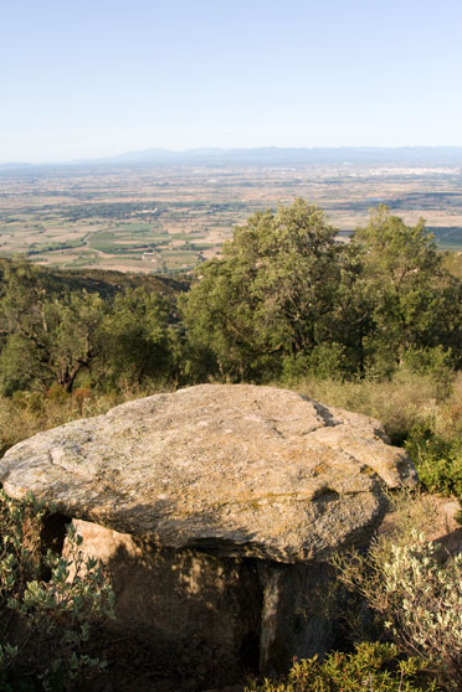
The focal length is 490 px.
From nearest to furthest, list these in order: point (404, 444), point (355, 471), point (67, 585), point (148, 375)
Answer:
point (67, 585) → point (355, 471) → point (404, 444) → point (148, 375)

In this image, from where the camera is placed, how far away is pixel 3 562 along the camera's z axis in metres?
4.39

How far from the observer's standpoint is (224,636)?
569 cm

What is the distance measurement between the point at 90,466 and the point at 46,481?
60 cm

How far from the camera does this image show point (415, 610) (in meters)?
4.74

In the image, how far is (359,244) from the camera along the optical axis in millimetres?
19744

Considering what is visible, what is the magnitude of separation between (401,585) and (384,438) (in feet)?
9.98

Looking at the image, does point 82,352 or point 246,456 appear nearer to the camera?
point 246,456

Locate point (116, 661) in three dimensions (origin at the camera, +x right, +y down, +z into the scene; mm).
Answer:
(-1320, 3632, 5487)

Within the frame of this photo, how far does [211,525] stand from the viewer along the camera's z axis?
5.54 meters

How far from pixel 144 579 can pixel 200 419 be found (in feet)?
9.04

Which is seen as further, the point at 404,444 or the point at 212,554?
the point at 404,444

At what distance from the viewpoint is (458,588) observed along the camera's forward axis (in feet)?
16.0

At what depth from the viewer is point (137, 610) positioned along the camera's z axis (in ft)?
19.2

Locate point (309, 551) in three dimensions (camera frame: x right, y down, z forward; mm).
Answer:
(863, 2255, 5333)

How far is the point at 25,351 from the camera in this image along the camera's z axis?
20285mm

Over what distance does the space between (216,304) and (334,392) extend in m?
7.92

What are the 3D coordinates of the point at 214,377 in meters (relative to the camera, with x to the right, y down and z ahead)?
(-0.64, 1.20, 18.47)

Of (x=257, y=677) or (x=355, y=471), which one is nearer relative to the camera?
(x=257, y=677)

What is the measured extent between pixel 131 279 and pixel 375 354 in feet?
199

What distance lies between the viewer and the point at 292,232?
17962 millimetres

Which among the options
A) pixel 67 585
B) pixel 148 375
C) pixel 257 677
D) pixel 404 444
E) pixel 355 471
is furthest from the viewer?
pixel 148 375

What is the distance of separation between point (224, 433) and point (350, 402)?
5.18 meters
